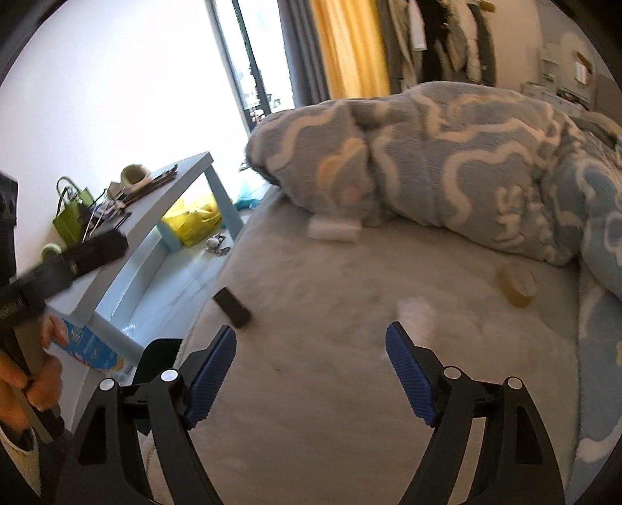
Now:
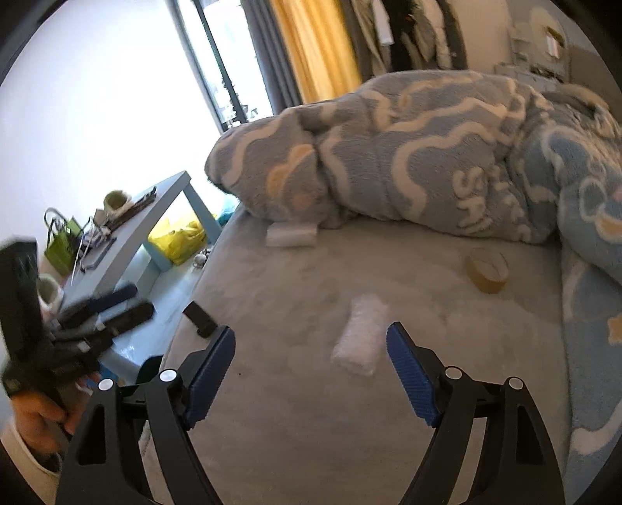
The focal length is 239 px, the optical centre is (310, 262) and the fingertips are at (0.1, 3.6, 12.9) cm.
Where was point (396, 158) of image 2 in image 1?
[447, 166]
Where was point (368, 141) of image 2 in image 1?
[420, 146]
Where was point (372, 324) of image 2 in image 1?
[421, 327]
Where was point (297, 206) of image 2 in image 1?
[343, 200]
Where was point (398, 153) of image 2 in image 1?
[448, 161]
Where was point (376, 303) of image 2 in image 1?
[425, 307]
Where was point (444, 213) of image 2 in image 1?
[483, 225]
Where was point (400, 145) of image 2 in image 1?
[450, 153]
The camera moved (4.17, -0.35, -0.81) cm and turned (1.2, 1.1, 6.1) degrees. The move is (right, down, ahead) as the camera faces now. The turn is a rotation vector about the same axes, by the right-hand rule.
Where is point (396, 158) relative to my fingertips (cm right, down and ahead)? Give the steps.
Match in image 1: (447, 166)
Lens distortion: too large to triangulate
Depth ≈ 23.3 cm
Right of the camera ≈ 9.5 cm
Down from the camera ≈ -11.4 cm
Offset = (right, down, depth) - fingertips = (9.5, -11.4, 23.3) - (0.1, 3.6, 12.9) = (9.4, -15.0, 10.4) cm
If I closed now, would that point be between the fingertips? no
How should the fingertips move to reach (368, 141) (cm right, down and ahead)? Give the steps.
Match in image 1: (420, 146)
Lens distortion: too large to triangulate
Depth ≈ 25.2 cm
Right of the camera ≈ 6.9 cm
Down from the camera ≈ -14.3 cm
Offset = (right, down, depth) - fingertips = (6.9, -14.3, 25.2) - (0.1, 3.6, 12.9) = (6.8, -17.9, 12.3) cm
If I closed now, would that point be between the fingertips? no
